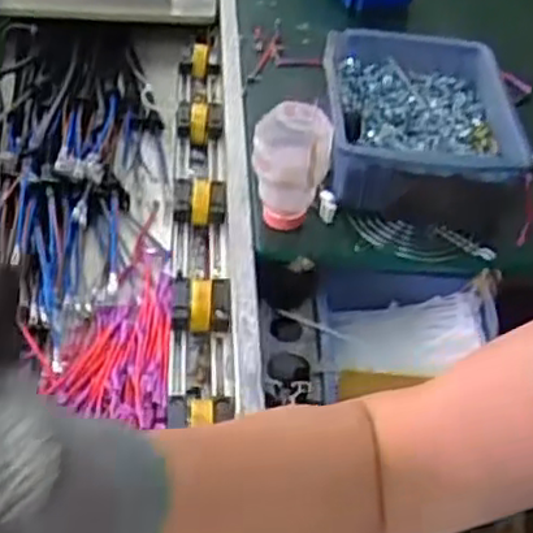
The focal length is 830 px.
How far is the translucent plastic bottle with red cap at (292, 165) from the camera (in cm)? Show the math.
Edges: (296, 100), (284, 231)
Actual size ≈ 12.0 cm
Size in pixels = √((296 - 284)² + (231 - 100)²) = 132 px
Distance from the camera = focal length · actual size / size in pixels = 830 · 12.0 / 132 = 75.5 cm
